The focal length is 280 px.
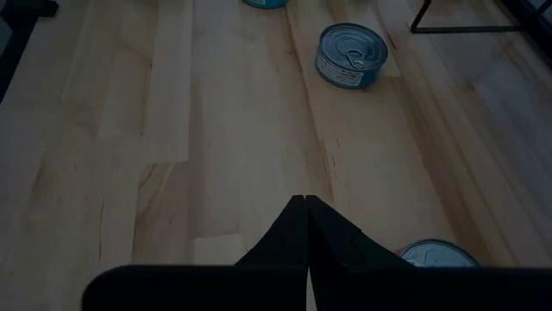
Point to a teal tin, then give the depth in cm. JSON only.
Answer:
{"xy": [353, 54], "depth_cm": 34.0}

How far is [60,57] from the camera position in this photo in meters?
0.34

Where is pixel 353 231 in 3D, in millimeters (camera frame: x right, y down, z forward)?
(20, 19, 73)

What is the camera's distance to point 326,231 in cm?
7.3

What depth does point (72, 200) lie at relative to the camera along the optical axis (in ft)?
0.83

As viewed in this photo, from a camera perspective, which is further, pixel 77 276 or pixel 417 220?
pixel 417 220

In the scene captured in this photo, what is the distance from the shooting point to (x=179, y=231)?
24.8 cm

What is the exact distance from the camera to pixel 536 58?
1.370 ft

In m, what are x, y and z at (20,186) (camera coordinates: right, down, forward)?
(-0.237, 0.027, 0.255)

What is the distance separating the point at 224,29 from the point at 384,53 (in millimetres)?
216

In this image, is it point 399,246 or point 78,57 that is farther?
point 78,57

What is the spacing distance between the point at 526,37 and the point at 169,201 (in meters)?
0.58

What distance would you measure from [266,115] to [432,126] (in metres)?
0.20

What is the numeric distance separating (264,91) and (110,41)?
213 mm

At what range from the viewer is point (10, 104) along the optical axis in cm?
29.7

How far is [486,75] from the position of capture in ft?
1.27

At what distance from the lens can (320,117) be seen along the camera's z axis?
1.069 ft

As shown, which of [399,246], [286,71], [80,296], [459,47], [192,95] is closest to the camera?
[80,296]
